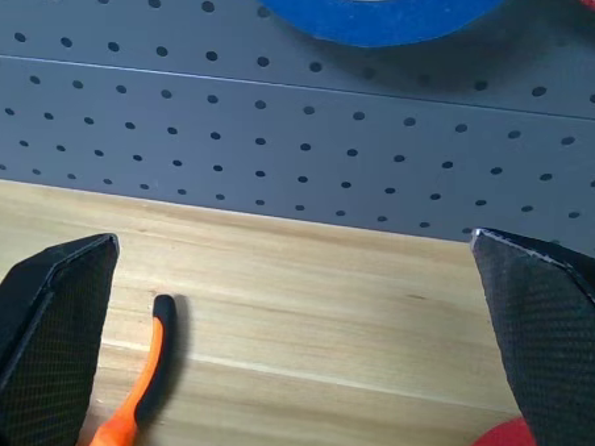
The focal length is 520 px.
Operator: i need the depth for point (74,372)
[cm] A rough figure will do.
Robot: 8 cm or so.
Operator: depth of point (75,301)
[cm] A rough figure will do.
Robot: Approximately 8 cm.
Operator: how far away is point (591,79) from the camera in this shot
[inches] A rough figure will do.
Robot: I'd estimate 10 in.
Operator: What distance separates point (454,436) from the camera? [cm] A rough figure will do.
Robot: I'd estimate 26 cm.
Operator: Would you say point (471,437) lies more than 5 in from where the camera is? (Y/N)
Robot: Y
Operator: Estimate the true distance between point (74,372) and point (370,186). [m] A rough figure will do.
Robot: 0.27 m or so.
